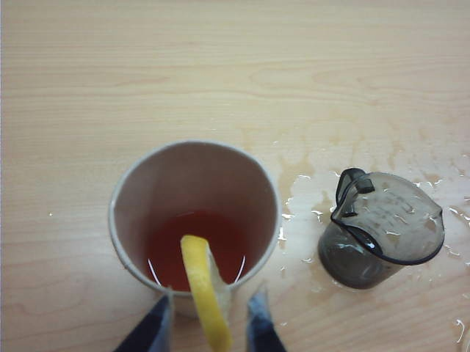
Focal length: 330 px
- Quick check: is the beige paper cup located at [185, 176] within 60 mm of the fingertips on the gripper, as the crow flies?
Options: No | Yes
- No
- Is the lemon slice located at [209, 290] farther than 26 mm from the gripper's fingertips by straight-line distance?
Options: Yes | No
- No
